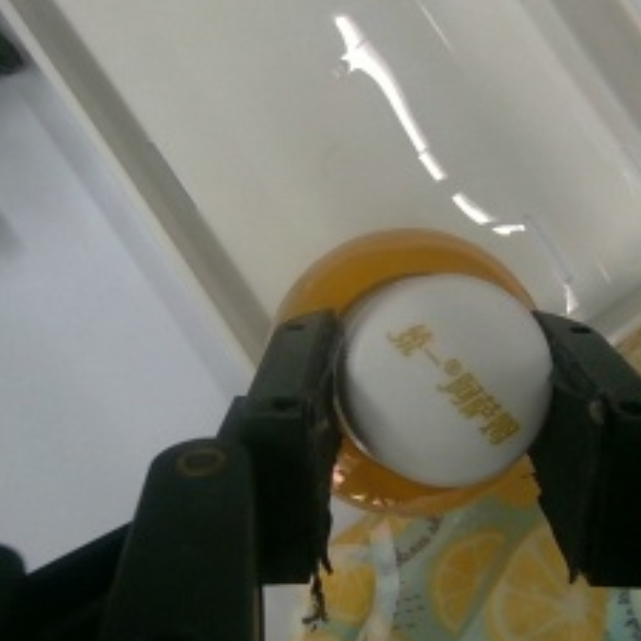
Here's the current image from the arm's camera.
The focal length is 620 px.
### is the white cap thinner than 0.77 in across
A. Yes B. No
B.

